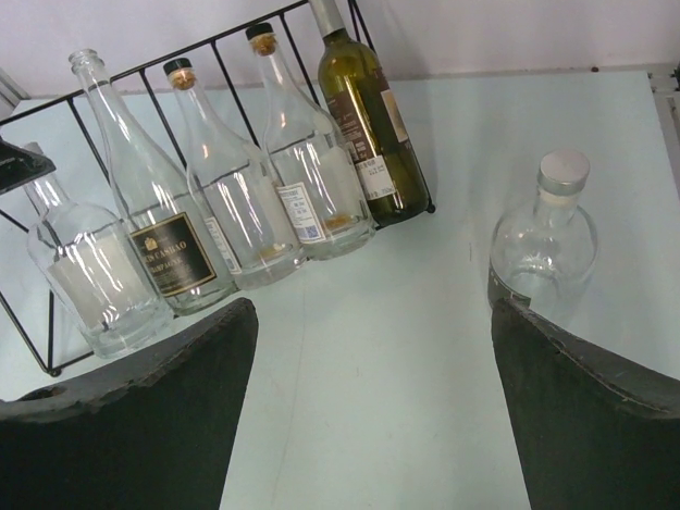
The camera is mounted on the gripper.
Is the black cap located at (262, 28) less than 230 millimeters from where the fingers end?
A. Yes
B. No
B.
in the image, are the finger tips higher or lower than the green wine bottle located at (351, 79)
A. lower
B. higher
A.
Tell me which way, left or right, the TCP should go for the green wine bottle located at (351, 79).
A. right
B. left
B.
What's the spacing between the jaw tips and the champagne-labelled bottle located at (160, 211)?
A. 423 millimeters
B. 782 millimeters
A.
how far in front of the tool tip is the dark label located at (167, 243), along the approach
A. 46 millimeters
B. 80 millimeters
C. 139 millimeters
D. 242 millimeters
D.
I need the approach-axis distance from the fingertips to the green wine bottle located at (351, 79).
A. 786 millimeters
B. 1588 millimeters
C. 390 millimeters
C.
